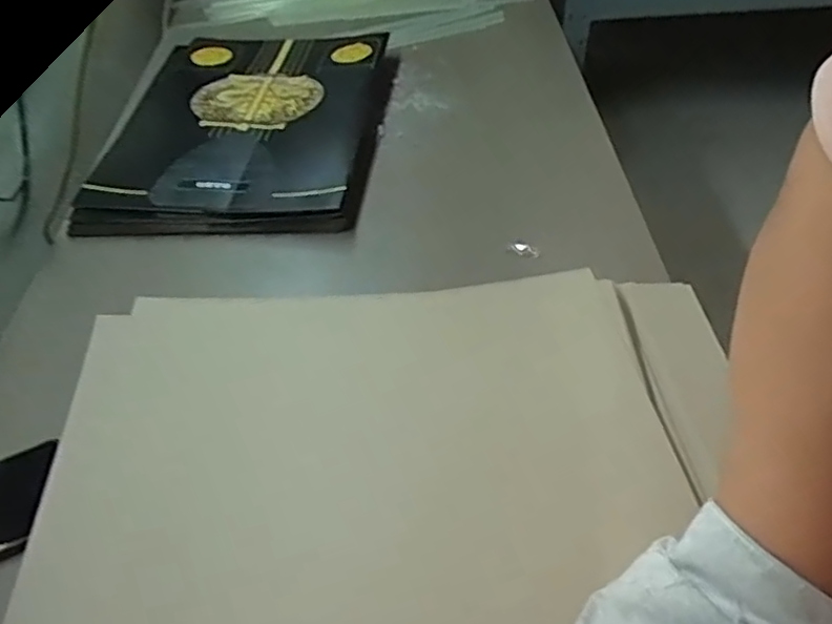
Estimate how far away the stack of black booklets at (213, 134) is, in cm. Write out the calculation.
Edge pixels: (69, 235), (387, 33)
Real size ≈ 44.2 cm
Apparent size = √((387 - 69)² + (235 - 33)²) = 377 px
Focal length ≈ 670 px
Depth = focal length × real size / apparent size = 670 × 44.2 / 377 = 78.6 cm
